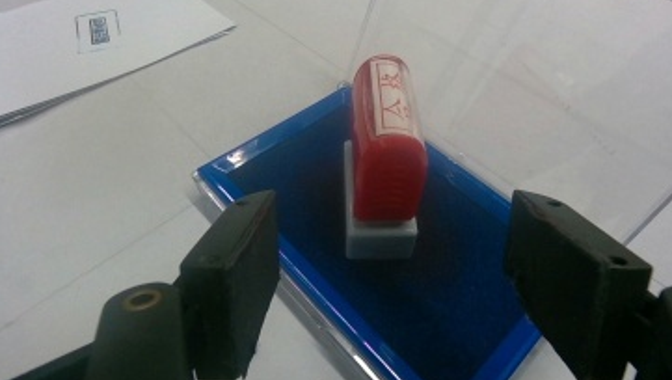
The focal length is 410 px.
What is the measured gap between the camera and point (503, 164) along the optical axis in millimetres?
193

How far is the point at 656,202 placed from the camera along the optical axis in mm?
181

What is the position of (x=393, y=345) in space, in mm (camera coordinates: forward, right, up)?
(125, 18, -49)

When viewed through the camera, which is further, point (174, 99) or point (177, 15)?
point (177, 15)

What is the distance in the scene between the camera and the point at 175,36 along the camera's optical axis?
251 mm

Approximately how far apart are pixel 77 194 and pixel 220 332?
144mm

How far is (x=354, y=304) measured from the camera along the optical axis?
0.437 feet

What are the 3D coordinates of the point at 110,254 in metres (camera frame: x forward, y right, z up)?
(0.162, -0.088, -0.025)

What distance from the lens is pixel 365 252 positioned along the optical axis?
14.1cm

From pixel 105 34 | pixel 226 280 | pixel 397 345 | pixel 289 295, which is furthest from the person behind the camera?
pixel 105 34

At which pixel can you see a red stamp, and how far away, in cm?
[388,142], 11.3 cm

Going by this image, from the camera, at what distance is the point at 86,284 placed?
154 mm

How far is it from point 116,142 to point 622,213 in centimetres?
23.8

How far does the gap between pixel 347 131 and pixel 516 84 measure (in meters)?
0.11

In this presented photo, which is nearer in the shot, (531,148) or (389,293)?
(389,293)

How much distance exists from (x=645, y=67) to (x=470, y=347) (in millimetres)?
227

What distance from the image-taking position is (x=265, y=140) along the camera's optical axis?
0.579 feet

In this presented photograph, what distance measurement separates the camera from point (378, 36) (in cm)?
25.6
